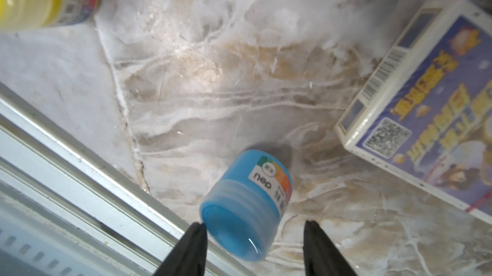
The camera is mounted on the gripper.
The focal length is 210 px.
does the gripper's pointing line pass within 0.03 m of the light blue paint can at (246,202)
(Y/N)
Y

